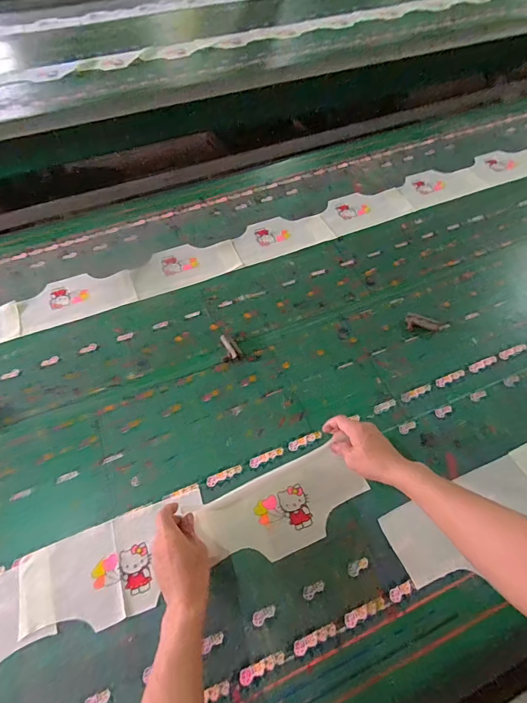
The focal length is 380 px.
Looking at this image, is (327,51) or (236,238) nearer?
(236,238)

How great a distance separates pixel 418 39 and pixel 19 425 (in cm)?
207.4

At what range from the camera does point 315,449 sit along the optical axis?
64.8cm

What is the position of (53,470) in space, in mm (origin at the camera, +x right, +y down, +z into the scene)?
(-359, 203, 652)

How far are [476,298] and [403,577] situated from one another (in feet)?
1.92

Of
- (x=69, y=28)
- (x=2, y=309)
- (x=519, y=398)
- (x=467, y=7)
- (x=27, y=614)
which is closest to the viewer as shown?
(x=27, y=614)

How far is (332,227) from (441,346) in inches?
15.83

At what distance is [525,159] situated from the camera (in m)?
1.04

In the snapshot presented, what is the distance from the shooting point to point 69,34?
1.78 metres

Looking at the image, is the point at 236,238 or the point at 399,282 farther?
the point at 236,238

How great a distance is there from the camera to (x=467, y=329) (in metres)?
0.79

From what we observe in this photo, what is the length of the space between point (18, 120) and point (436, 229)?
154.7cm

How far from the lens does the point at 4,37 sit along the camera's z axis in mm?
1766

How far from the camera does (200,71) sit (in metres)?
1.48

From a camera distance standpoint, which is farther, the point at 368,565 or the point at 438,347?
the point at 438,347

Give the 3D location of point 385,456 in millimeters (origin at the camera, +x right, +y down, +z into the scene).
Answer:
(176, 152, 553)

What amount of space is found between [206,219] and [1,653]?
92.9cm

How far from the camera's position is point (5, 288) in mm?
887

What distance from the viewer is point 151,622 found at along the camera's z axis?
0.53 meters

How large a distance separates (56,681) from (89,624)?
67 millimetres

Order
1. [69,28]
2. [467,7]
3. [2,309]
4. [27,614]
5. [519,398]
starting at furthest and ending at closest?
1. [69,28]
2. [467,7]
3. [2,309]
4. [519,398]
5. [27,614]

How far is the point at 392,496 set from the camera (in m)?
0.60

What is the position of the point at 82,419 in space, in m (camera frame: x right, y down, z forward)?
(-0.338, 0.126, 0.711)
